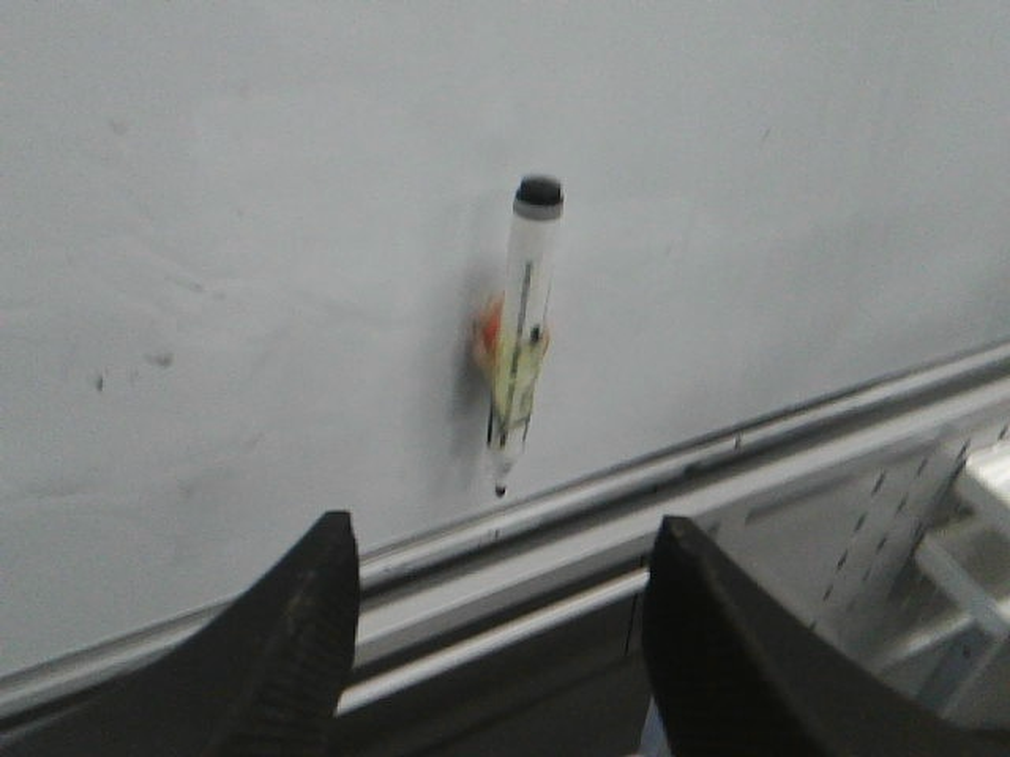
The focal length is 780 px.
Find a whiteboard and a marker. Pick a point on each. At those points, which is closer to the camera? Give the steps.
Whiteboard: pixel (258, 193), depth ≈ 21.5 cm
Marker: pixel (516, 335), depth ≈ 25.6 cm
Depths: 21.5 < 25.6
Answer: whiteboard
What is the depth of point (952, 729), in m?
0.068
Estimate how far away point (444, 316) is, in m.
0.267
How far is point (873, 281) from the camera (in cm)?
36.7
